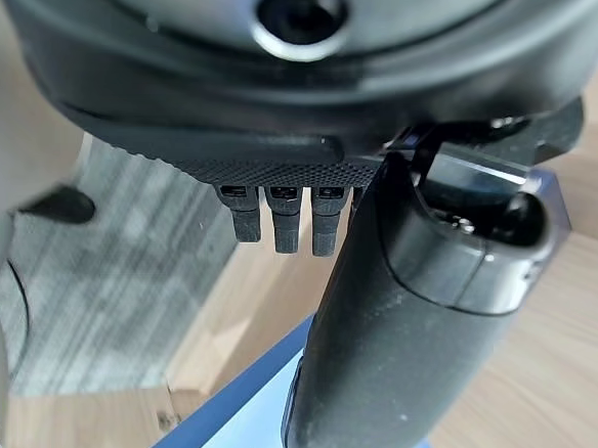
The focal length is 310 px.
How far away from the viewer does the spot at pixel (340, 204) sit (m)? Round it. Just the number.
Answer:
0.15
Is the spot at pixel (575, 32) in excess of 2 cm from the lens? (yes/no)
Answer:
yes
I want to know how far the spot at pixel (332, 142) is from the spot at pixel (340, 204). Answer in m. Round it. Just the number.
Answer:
0.09
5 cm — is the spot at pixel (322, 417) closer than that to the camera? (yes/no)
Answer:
no
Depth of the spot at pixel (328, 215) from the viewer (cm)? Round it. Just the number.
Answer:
17
